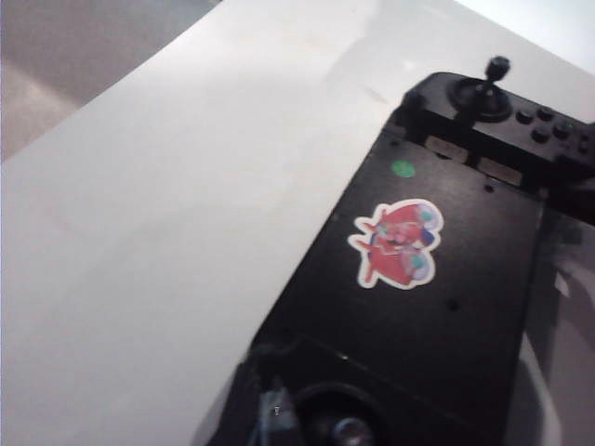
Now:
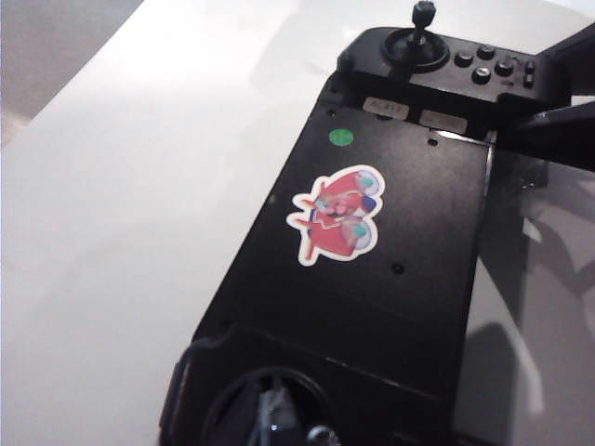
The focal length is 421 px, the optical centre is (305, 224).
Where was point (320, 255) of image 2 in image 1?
[379, 280]
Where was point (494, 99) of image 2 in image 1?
[551, 159]
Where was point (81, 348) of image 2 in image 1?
[130, 327]
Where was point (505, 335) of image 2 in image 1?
[532, 384]
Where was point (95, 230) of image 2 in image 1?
[155, 214]
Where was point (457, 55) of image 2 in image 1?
[519, 111]
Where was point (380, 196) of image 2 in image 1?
[438, 232]
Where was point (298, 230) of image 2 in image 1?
[359, 252]
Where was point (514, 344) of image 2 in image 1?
[540, 393]
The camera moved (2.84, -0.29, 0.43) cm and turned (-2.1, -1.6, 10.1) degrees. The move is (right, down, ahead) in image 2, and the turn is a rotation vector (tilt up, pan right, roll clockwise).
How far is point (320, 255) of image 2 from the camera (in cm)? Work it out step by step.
Same point in image 1: (379, 280)
Lens distortion: small
Corrected for the turn = (379, 280) rotated by (2.1, 1.6, -10.1) degrees = (398, 250)
Disparity in x = 398 − 320 = 78 px
Pixels from centre = 398 − 305 = 93 px
Depth = (focal length × move right − pixels from centre × move ahead) ÷ disparity = (421 × 2.84 − 93 × 0.43) ÷ 78 = (1195.64 − 39.99) ÷ 78 = 1155.65 ÷ 78 = 14.8 cm
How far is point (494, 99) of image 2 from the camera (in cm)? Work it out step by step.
Same point in image 1: (551, 159)
Lens distortion: small
Corrected for the turn = (551, 159) rotated by (2.1, 1.6, -10.1) degrees = (552, 98)
Disparity in x = 552 − 494 = 58 px
Pixels from centre = 552 − 305 = 247 px
Depth = (focal length × move right − pixels from centre × move ahead) ÷ disparity = (421 × 2.84 − 247 × 0.43) ÷ 58 = (1195.64 − 106.21) ÷ 58 = 1089.43 ÷ 58 = 18.8 cm
